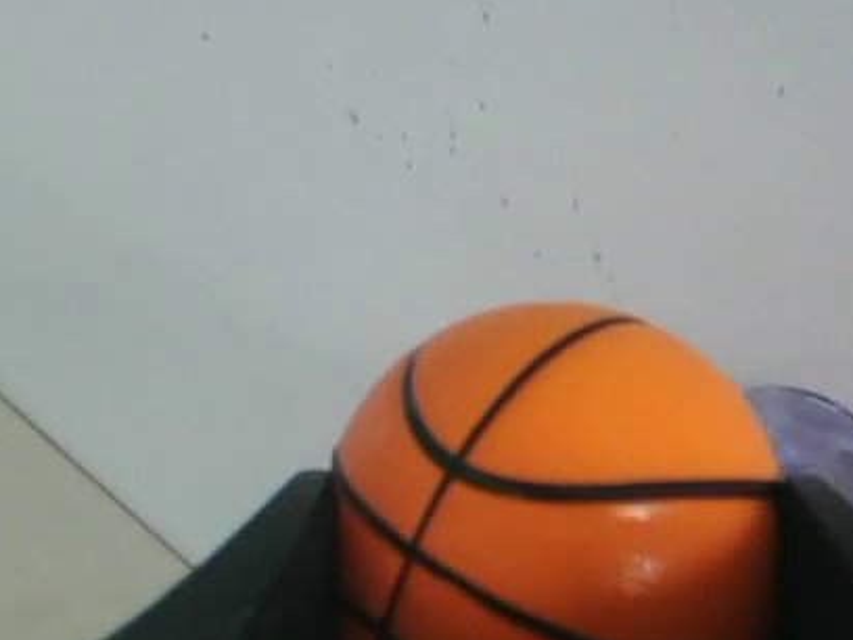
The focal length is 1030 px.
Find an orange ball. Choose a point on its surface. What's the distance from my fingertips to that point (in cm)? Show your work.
Where the fingertips would meet: pixel (559, 546), depth ≈ 12.0 cm
Orange ball: pixel (555, 477), depth ≈ 9.6 cm
Ahead = object depth − fingertip depth = 9.6 − 12.0 = -2.4 cm
Right of the fingertips ≈ 0.0 cm
Down from the fingertips ≈ -1.3 cm
Straight-line distance = √(ahead² + right² + down²) = √((-2.4)² + 0.0² + (-1.3)²) = 2.7 cm
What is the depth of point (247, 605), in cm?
8.5
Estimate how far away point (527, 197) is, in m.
0.233
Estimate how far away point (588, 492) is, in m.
0.095
